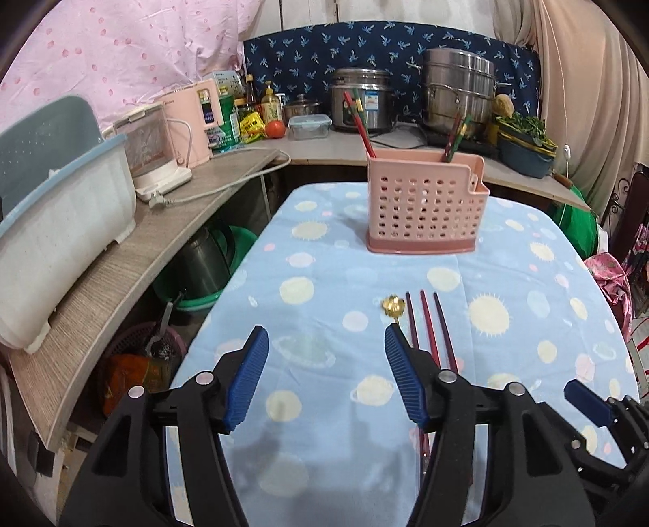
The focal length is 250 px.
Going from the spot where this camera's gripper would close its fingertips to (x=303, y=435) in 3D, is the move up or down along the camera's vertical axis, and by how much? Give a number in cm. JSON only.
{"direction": "down", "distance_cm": 12.3}

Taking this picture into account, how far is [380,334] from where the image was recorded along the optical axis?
10.62 inches

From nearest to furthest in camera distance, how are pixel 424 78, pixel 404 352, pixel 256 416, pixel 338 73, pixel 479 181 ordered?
pixel 404 352
pixel 256 416
pixel 479 181
pixel 424 78
pixel 338 73

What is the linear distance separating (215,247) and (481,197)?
0.611 m

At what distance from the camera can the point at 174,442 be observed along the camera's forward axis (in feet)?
0.561

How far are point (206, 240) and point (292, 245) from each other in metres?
0.293

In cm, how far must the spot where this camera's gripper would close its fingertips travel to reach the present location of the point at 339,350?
14.2

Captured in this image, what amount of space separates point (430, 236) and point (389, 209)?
0.081 metres

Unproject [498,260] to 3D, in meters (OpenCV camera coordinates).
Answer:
(0.283, -0.004, 0.338)

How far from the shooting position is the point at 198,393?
0.065m

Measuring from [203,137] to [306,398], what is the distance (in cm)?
70.3

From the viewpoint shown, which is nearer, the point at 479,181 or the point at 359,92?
the point at 479,181

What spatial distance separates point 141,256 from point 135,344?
14.06 inches

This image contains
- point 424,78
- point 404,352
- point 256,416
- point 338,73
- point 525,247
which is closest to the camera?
point 404,352

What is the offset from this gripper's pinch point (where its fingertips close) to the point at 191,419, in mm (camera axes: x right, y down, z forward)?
(-38, 10, -77)

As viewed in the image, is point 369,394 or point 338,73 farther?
point 338,73

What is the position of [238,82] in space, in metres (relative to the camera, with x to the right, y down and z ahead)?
(-0.434, -0.899, 0.950)

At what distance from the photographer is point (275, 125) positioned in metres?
0.821

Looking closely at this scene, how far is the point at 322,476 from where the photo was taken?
0.514ft

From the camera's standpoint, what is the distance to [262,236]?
43.9 cm

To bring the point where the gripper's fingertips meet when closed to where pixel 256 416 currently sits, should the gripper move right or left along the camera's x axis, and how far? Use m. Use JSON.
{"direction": "left", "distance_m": 0.067}

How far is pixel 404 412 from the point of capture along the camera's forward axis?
198mm

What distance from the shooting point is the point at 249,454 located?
173mm

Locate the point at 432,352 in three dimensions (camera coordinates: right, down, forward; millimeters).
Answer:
(117, 98, 242)

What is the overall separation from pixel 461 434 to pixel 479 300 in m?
0.293

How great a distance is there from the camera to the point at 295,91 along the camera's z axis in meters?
1.032
